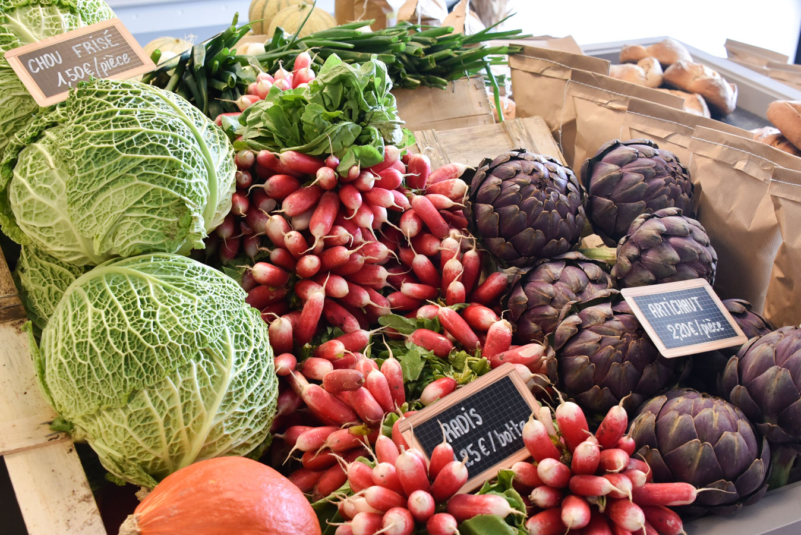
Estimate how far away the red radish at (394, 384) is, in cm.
77.4
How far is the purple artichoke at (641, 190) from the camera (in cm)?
93.0
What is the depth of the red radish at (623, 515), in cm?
66.1
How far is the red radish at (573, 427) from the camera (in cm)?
69.1
